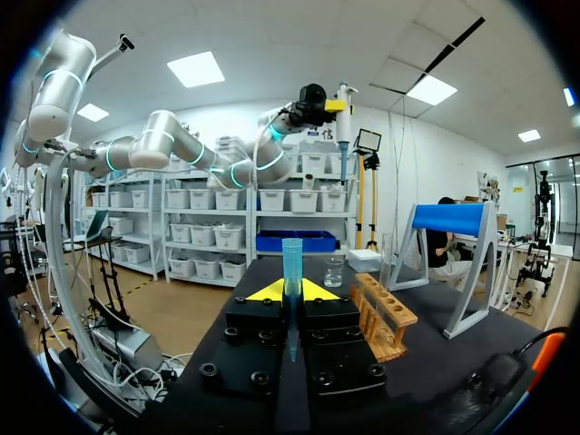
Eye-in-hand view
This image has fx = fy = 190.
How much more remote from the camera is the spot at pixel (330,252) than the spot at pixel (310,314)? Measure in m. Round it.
Approx. 1.9 metres.

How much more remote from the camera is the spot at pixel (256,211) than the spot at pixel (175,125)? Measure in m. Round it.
Approx. 1.6 metres.

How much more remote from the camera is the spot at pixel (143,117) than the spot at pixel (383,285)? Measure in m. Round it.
Approx. 2.1 metres.

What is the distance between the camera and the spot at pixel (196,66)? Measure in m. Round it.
Approx. 1.5 metres.

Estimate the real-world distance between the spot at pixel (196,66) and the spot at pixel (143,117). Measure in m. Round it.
Approx. 1.9 metres.

